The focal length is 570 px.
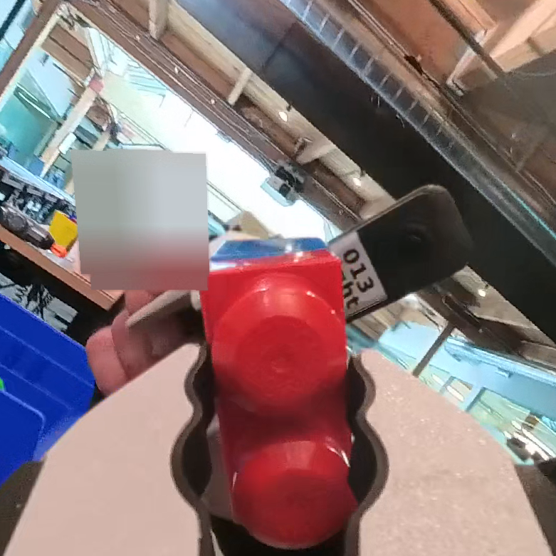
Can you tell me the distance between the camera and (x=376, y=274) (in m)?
0.305

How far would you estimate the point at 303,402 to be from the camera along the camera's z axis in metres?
0.118

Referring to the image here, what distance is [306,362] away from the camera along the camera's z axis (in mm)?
115

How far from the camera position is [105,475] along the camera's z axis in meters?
0.085

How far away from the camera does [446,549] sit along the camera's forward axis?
0.071 meters
